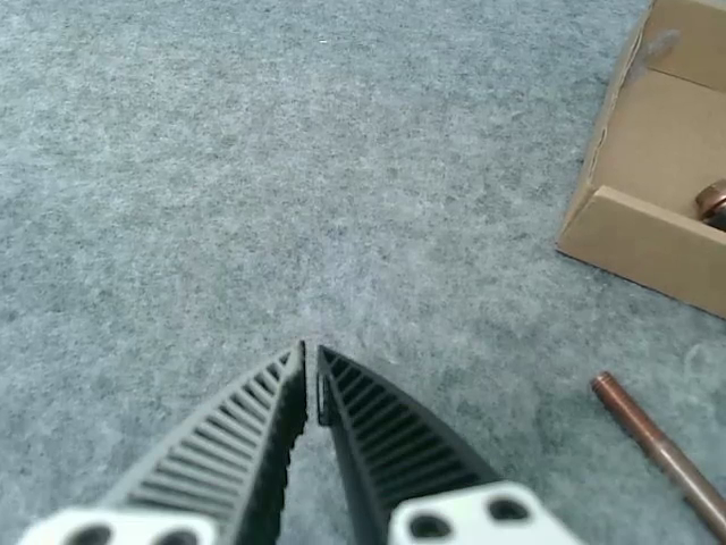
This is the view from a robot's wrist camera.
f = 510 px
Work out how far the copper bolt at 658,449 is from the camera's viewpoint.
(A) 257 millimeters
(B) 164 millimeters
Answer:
B
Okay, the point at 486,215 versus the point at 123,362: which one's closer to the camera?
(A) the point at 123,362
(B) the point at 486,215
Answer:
A
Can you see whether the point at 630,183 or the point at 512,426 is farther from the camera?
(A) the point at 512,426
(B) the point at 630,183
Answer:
B
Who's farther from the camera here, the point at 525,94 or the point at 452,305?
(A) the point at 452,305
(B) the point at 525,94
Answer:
B
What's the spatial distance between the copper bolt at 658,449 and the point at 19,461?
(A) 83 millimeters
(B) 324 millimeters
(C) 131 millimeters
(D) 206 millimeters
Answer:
D
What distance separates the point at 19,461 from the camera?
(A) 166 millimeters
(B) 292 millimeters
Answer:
A
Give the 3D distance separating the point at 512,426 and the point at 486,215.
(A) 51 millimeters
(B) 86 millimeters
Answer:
B
